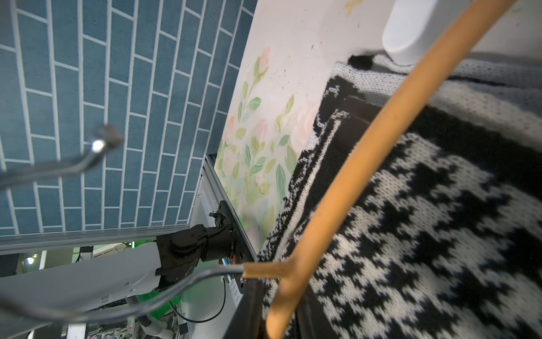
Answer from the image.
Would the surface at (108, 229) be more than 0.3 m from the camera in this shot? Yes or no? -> Yes
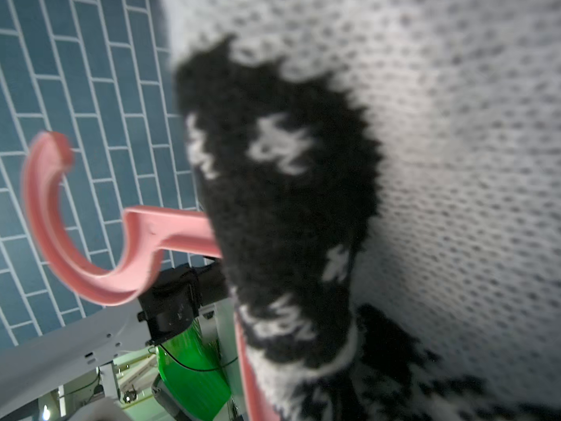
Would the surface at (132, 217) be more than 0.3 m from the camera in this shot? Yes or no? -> No
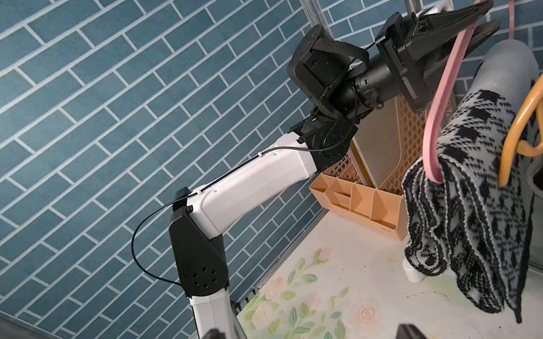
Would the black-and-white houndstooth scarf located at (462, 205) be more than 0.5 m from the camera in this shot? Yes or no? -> No
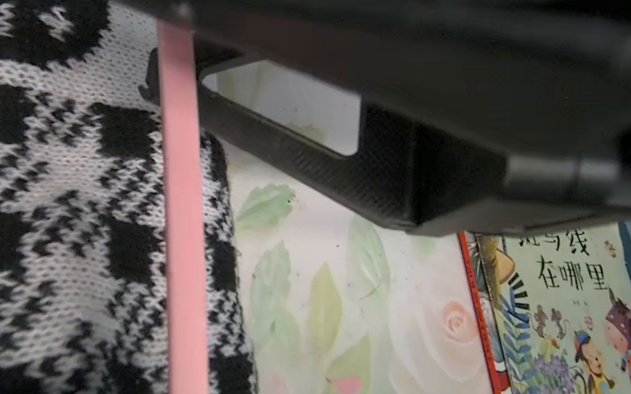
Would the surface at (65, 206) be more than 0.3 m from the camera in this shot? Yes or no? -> No
